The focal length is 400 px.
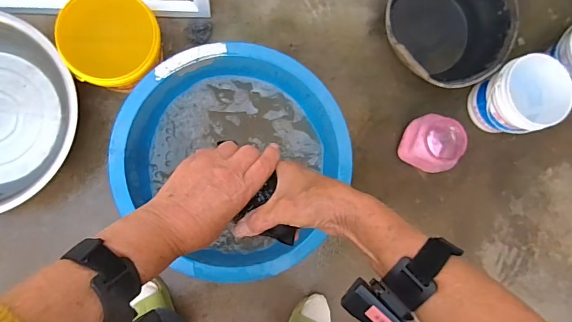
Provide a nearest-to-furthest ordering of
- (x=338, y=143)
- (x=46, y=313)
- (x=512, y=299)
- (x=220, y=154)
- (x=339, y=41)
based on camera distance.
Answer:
(x=46, y=313)
(x=512, y=299)
(x=220, y=154)
(x=338, y=143)
(x=339, y=41)

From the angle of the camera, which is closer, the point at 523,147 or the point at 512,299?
the point at 512,299

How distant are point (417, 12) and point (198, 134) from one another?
0.78 meters

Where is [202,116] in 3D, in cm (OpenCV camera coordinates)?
(-22.2, -11.8, 106.0)

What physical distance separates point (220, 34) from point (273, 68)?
20.5cm

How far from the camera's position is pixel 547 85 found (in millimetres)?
1134

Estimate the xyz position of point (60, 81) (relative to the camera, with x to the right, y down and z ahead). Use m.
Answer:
(-0.542, -0.191, 0.961)

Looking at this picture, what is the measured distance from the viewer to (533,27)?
1356mm

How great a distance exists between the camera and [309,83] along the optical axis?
101.3 centimetres

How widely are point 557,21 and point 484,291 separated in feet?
4.61

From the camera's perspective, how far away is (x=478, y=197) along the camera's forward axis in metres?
1.23

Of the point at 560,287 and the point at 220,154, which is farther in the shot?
the point at 560,287

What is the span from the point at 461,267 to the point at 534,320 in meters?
0.06

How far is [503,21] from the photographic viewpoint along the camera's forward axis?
115.9 cm

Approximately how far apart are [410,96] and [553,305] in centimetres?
74.0

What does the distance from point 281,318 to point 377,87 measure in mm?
714

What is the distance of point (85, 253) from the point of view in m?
0.28

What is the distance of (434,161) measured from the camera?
3.596 ft

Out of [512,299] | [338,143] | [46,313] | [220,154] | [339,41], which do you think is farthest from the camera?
[339,41]

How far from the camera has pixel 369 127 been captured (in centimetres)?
119.8

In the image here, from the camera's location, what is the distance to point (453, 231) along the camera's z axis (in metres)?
1.20

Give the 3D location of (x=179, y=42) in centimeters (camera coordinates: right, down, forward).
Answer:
(-29.7, -33.1, 111.3)

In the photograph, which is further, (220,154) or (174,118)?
(174,118)
